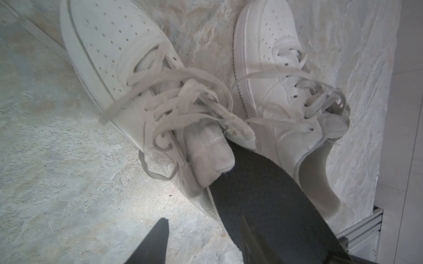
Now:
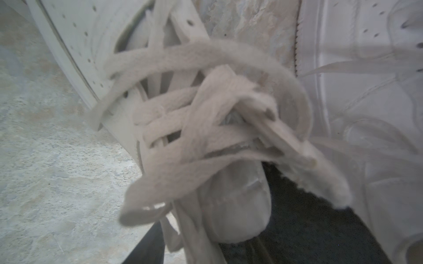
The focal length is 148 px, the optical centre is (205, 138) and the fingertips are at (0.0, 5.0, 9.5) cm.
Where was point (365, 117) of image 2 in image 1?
[270, 103]
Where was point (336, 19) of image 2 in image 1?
[251, 48]
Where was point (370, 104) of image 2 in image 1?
[271, 96]
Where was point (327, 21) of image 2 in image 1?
[248, 49]
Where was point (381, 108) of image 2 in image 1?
[275, 97]
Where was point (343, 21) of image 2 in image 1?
[254, 50]
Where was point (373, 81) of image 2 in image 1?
[270, 83]
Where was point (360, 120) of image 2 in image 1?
[268, 105]
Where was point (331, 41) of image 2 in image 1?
[250, 61]
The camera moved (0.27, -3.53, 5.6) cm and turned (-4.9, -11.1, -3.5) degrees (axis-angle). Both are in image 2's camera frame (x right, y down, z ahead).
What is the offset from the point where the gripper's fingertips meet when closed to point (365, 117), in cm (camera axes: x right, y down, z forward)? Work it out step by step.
Same point in image 1: (270, 103)
Lens distortion: small
With the camera's turn undone = (270, 103) rotated by (4.9, 11.1, 3.5) degrees = (313, 90)
Disparity in x = 313 − 365 = -52 px
Pixels from centre = 313 − 205 = 108 px
Depth = (focal length × move right − pixels from centre × move ahead) ÷ disparity = (148 × 0.27 − 108 × 5.6) ÷ (-52) = (39.96 − 604.8) ÷ (-52) = -564.84 ÷ (-52) = 10.9 cm
Right of the camera = (x − centre x) × depth ÷ focal length = (365 − 205) × 10.9 ÷ 148 = 11.8 cm
Down from the camera = (y − centre y) × depth ÷ focal length = (117 − 138) × 10.9 ÷ 148 = -1.5 cm
Offset = (right, down, depth) − fingertips = (11.8, -1.5, 10.9) − (0.0, 5.0, 9.5) = (11.8, -6.5, 1.4) cm
Between the fingers? no
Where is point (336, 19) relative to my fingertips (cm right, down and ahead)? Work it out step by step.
Same point in image 1: (251, 48)
Lens distortion: small
With the camera's turn undone = (251, 48) rotated by (4.9, 11.1, 3.5) degrees = (296, 24)
Disparity in x = 296 − 336 = -40 px
Pixels from centre = 296 − 205 = 91 px
Depth = (focal length × move right − pixels from centre × move ahead) ÷ disparity = (148 × 0.27 − 91 × 5.6) ÷ (-40) = (39.96 − 509.6) ÷ (-40) = -469.64 ÷ (-40) = 11.7 cm
Right of the camera ≈ 10.3 cm
Down from the camera ≈ -8.9 cm
Offset = (right, down, depth) − fingertips = (10.3, -8.9, 11.7) − (0.0, 5.0, 9.5) = (10.3, -13.9, 2.2) cm
Between the fingers? no
